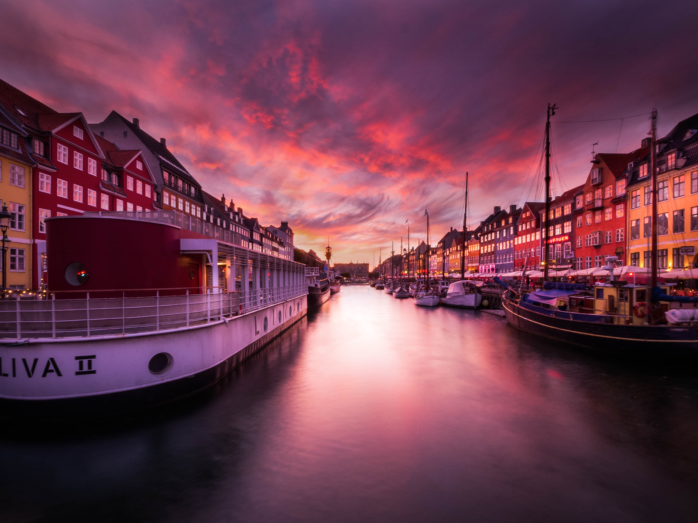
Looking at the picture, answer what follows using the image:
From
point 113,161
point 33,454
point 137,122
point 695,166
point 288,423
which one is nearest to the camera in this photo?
point 33,454

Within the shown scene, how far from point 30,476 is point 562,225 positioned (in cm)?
5845

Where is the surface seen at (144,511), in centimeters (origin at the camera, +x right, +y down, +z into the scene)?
(-395, 485, 672)

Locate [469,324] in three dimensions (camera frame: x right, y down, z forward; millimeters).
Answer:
(12314, 6487, 34485)

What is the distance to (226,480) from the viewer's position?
7.81 meters

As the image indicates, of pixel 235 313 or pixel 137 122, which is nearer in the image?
pixel 235 313

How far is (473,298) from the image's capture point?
4879cm

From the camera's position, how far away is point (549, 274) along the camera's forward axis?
4258cm

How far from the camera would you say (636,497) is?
279 inches

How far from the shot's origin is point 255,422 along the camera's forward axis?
36.2 feet

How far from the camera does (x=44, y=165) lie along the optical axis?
2632 centimetres

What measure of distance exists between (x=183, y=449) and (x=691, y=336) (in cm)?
2133

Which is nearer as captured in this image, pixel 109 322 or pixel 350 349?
pixel 109 322

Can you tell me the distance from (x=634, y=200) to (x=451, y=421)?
39.4 m

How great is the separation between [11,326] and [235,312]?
723 cm

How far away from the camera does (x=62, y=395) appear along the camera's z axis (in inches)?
365

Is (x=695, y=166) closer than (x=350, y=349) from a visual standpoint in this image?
No

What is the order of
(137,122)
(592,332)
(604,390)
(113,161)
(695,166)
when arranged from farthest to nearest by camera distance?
1. (137,122)
2. (113,161)
3. (695,166)
4. (592,332)
5. (604,390)

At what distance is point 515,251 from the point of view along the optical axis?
2668 inches

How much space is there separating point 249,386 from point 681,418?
15.5 meters

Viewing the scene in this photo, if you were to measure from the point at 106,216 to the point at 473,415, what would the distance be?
14109 millimetres

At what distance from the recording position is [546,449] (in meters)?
9.24

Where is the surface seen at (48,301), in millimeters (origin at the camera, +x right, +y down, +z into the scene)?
(-8006, 1077, 9338)
